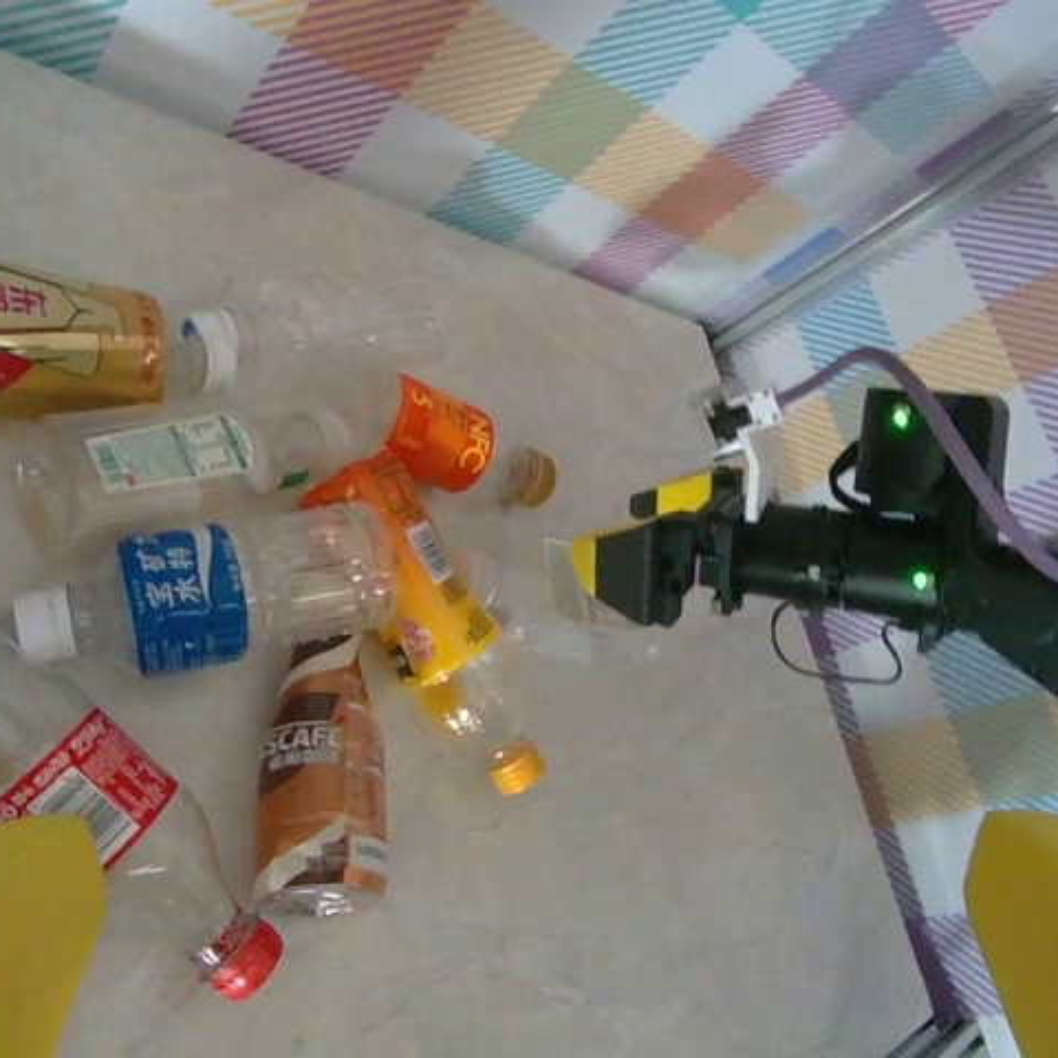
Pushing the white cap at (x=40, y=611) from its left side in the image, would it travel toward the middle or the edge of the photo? The middle
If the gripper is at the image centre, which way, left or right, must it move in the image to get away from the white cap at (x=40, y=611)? Right
